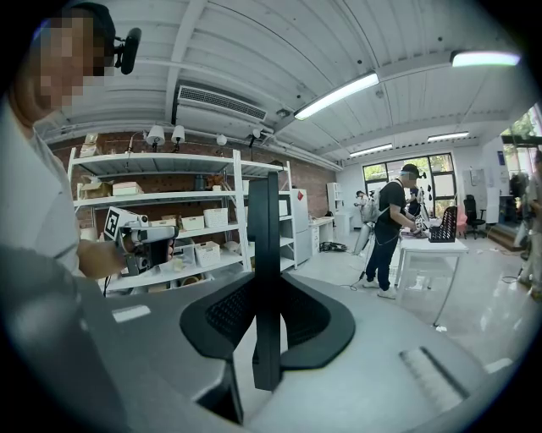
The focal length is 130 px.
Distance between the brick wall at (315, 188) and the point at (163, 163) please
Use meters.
Approximately 3.93 m.
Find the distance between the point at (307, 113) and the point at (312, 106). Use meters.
Roughly 0.16 m in a straight line.
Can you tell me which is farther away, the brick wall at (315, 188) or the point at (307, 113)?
the brick wall at (315, 188)
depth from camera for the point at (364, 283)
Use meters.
About 1.46 m from the camera.
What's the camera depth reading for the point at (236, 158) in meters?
Estimated at 1.58 m.
